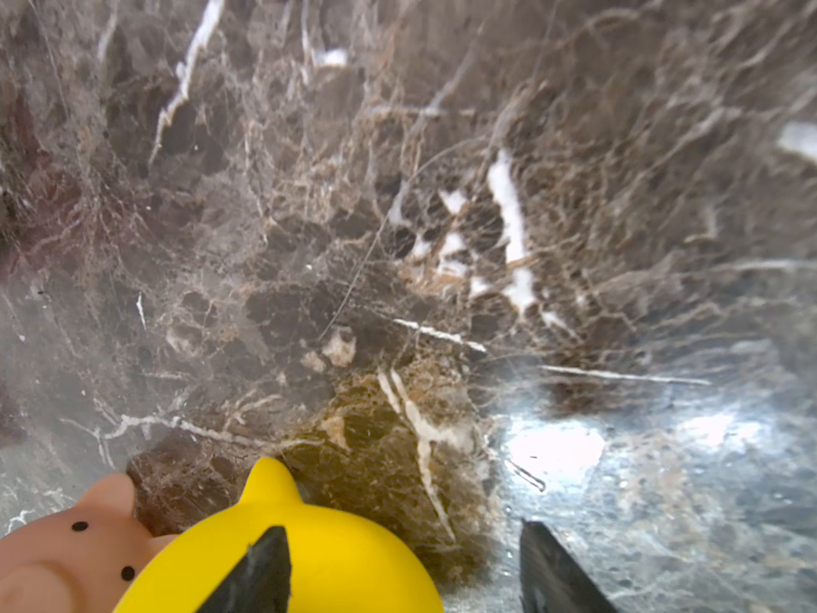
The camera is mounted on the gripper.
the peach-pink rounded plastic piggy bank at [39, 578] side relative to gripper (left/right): left
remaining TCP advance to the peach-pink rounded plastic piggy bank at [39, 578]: 5.0 centimetres
